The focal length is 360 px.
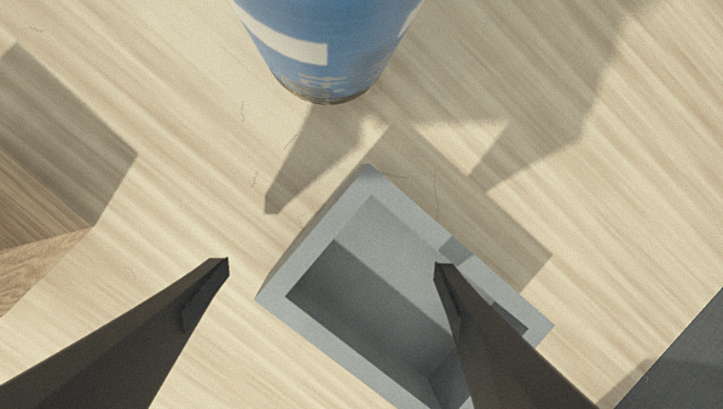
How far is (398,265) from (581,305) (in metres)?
0.095

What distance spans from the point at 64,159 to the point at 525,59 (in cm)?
20.2

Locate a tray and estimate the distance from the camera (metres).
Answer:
(386, 294), 0.163 metres

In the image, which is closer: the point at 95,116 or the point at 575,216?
the point at 95,116

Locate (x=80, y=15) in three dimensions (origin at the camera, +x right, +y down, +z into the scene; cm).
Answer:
(-11.2, -7.5, 14.2)

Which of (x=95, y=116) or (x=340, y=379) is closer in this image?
(x=95, y=116)

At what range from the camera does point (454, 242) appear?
133mm

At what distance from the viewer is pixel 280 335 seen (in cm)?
16.3

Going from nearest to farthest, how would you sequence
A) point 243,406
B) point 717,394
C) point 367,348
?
point 367,348 < point 243,406 < point 717,394

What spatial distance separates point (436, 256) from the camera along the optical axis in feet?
0.536

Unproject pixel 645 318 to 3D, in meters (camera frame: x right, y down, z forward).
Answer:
(0.143, 0.057, 0.180)

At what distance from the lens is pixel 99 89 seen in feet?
0.478

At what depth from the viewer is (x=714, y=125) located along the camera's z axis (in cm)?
17.3

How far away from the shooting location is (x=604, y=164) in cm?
17.0

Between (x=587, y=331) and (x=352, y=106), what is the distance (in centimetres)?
15.9

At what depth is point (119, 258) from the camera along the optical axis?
0.503ft

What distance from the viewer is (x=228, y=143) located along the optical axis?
153 mm
